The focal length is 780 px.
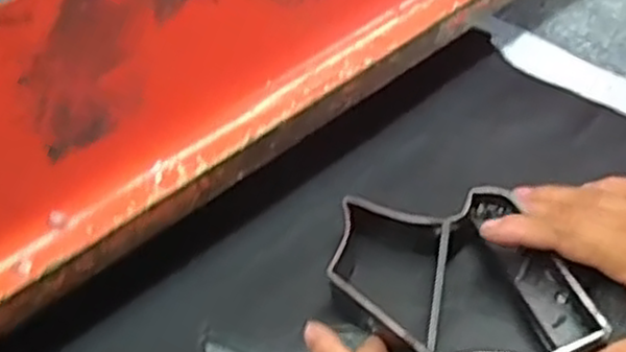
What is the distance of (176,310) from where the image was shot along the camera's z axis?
44.2 cm

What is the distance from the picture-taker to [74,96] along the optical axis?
37.0cm

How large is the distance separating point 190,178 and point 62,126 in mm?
75

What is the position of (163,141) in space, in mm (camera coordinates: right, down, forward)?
(-80, -18, 420)

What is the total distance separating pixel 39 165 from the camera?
38.5 cm

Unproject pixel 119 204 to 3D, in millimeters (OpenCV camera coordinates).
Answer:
(-100, 15, 408)

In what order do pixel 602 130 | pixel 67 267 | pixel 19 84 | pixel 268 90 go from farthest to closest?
pixel 602 130 → pixel 268 90 → pixel 67 267 → pixel 19 84

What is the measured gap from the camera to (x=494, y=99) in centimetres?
53.2

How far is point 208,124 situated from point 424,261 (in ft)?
0.477

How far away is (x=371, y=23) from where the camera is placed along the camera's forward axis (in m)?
0.476

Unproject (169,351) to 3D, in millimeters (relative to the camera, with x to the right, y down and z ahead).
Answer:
(-78, 95, 428)

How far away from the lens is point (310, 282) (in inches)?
17.67

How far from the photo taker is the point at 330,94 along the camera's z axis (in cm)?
45.3

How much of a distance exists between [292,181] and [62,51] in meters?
0.184

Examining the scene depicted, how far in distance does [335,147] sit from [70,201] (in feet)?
0.592

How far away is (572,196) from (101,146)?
25.7 cm

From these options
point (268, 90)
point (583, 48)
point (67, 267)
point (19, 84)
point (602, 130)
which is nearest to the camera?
point (19, 84)

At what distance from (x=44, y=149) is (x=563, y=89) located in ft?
1.100

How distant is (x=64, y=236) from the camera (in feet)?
1.310

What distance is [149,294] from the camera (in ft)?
1.472

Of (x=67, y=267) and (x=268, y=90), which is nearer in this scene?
(x=67, y=267)

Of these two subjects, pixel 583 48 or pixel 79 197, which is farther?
pixel 583 48

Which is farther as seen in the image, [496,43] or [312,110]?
[496,43]
